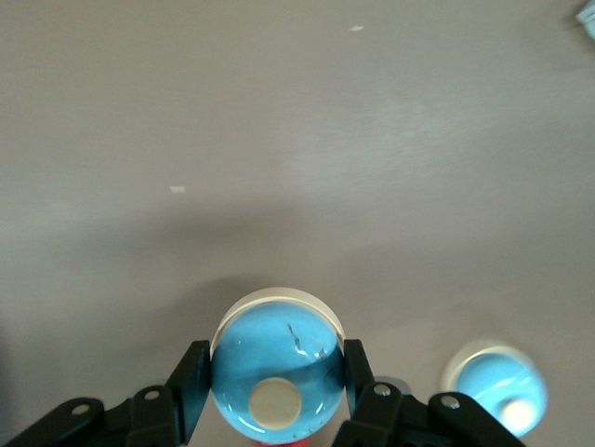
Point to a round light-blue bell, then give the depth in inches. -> (x=278, y=359), 5.3 inches
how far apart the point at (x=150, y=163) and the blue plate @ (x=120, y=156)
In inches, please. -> No blue plate in view
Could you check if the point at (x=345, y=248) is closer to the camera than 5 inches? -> No
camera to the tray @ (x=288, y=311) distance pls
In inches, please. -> Not in frame
